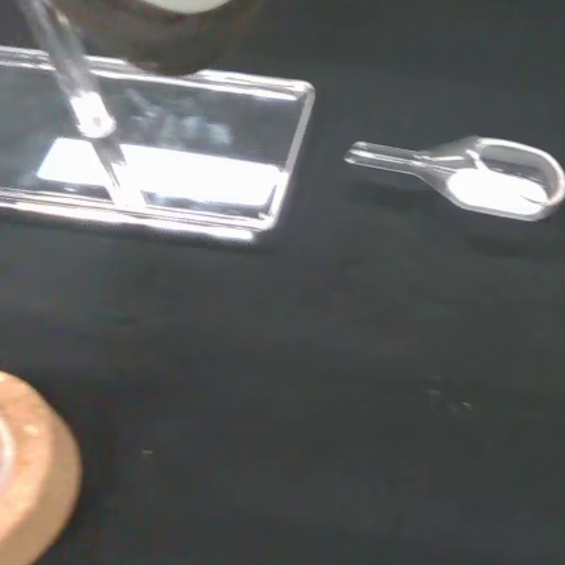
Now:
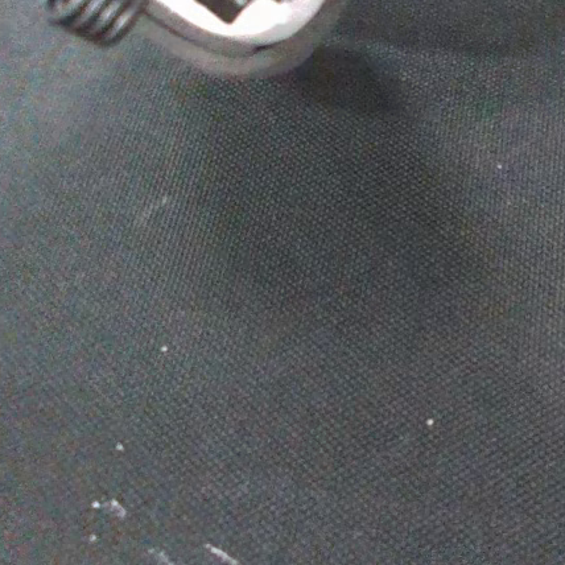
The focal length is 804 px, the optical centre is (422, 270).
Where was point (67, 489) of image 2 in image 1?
[423, 386]
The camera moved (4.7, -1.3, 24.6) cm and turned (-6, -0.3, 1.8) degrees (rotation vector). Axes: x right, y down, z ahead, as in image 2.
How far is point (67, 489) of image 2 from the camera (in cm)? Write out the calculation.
Match in image 1: (423, 386)
Lens distortion: small
With the camera's turn undone = (423, 386) rotated by (6, 0.3, -1.8) degrees = (429, 301)
Shift in x = 429 - 67 = 362 px
Pixels from centre = 429 - 422 = 7 px
Depth = (focal length * move right - pixels from centre * move ahead) / shift = (804 * 4.7 - 7 * 24.6) / 362 = (3778.8 - 172.2) / 362 = 3606.6 / 362 = 10.0 cm
